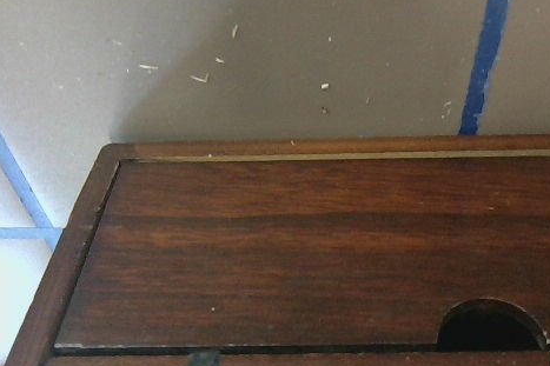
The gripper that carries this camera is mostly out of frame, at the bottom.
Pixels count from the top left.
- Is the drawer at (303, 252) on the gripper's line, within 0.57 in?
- Nope.
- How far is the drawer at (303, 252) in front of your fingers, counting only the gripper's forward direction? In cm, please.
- About 7.3 cm.
